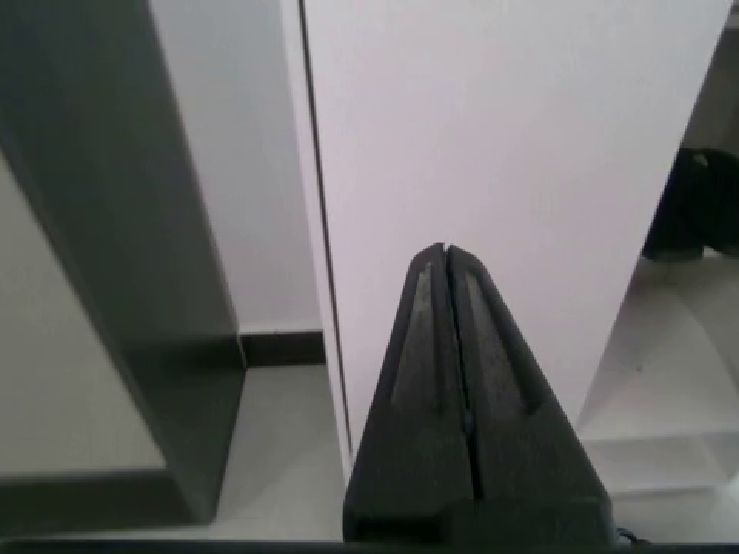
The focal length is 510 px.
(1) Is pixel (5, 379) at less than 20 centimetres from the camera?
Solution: no
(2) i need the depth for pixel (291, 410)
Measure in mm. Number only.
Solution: 800
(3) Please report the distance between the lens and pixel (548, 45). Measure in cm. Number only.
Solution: 30.7
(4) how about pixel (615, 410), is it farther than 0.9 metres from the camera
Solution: no
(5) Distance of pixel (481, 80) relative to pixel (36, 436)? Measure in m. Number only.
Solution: 0.547
